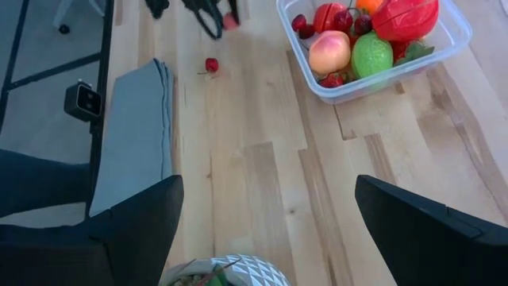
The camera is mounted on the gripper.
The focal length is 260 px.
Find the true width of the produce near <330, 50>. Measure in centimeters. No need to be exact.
5 centimeters

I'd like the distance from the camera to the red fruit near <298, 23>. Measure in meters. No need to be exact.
0.36 meters

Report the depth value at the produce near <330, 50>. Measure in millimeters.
315 millimeters

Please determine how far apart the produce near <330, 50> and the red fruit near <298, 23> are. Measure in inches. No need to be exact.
3 inches

